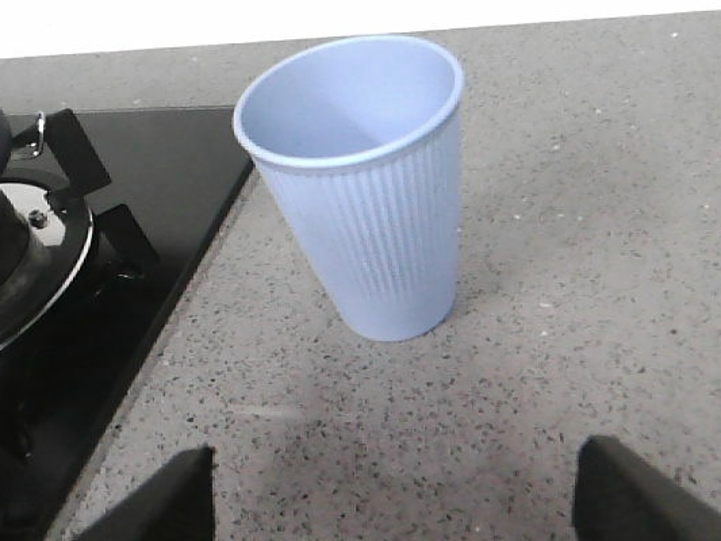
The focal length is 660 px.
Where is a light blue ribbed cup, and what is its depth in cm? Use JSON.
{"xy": [359, 190], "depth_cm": 21.6}
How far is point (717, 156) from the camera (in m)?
0.342
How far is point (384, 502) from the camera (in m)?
0.243
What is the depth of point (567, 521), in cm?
22.7
